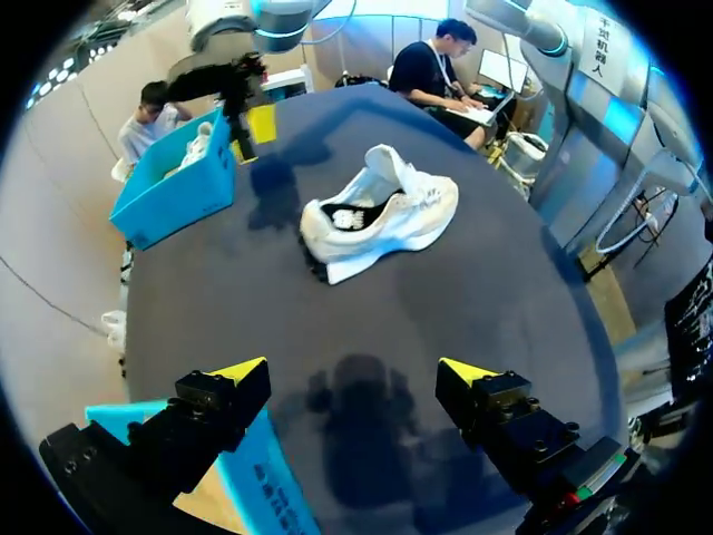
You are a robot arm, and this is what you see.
I wonder if the surface at (516, 205) is further away from the camera than the surface at (486, 265). yep
In terms of distance to the camera, which is greater: the surface at (300, 151) or the surface at (480, 105)? the surface at (480, 105)
Say the depth of the surface at (287, 162). (Unit: centimetres) Roughly is fine. roughly 52 cm
Tell me the distance between the surface at (480, 105) and the surface at (516, 205). (Unit: centimetres) Roughly is fine. roughly 123 cm
What's the straight distance from the surface at (287, 162) over to the surface at (486, 265)? (Unit: centimetres) Roughly is fine. roughly 50 cm
The surface at (246, 242) is less than 31 cm from camera, true? nope
